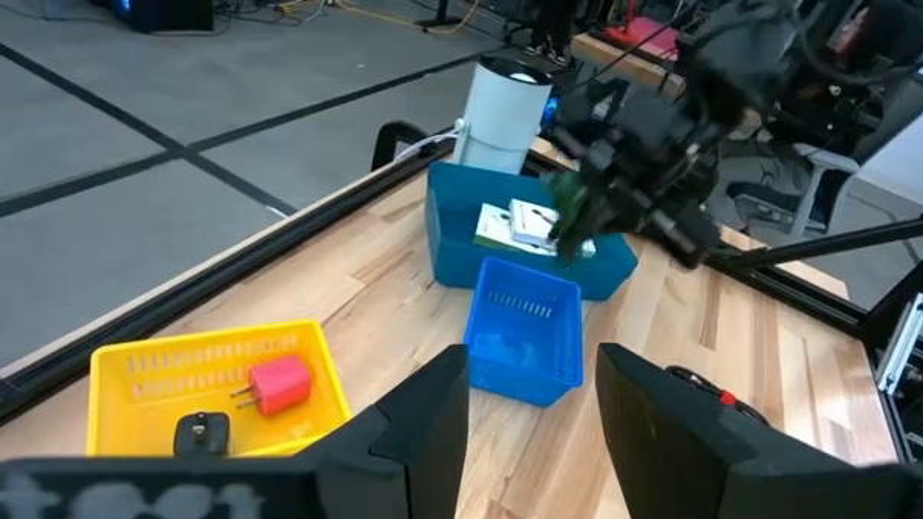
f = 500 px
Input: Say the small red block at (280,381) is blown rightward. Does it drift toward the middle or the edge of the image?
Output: the middle
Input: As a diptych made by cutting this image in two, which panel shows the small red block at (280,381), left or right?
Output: left
